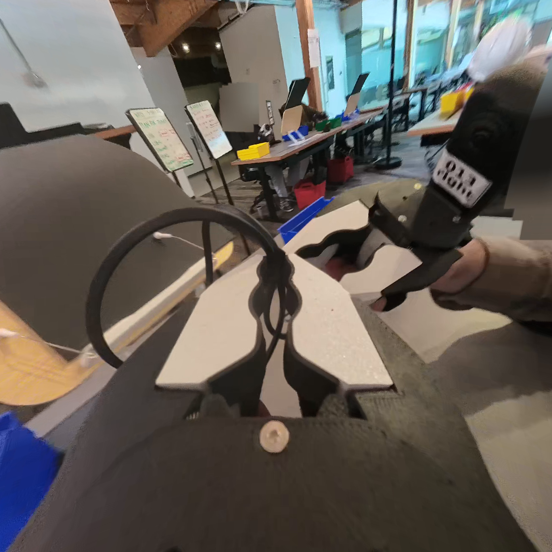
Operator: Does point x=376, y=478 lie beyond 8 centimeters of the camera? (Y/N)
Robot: N
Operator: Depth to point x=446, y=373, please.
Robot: 31.4 centimeters
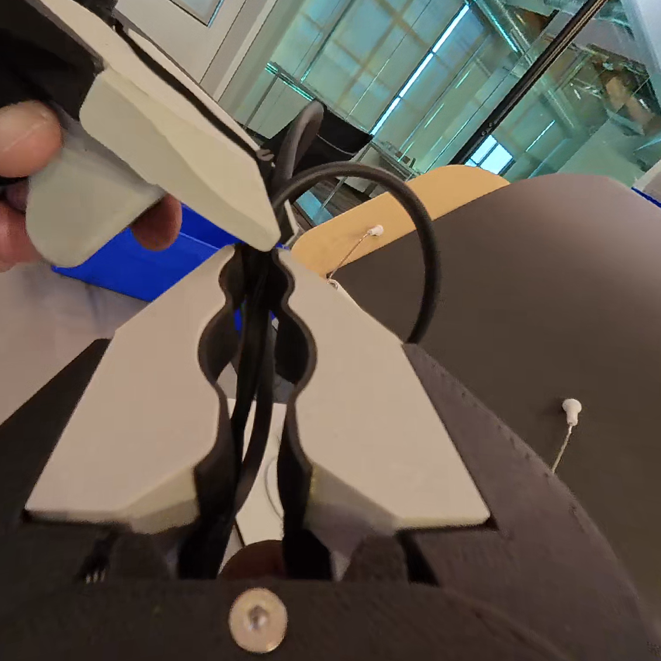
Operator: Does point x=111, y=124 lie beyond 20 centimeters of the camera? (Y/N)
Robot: N
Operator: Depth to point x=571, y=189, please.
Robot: 50.8 centimeters
